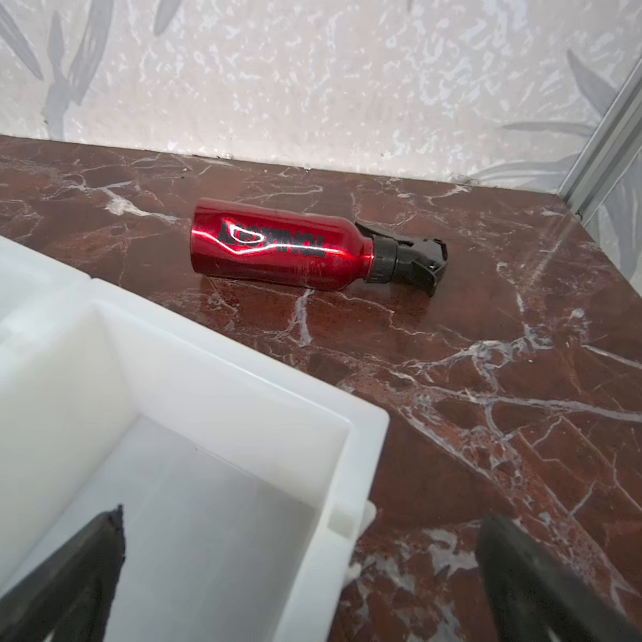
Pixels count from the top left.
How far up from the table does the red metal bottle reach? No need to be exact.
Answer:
Approx. 5 cm.
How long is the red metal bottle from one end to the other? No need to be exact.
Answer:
Approx. 17 cm.
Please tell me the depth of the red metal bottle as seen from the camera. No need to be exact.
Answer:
Approx. 23 cm.
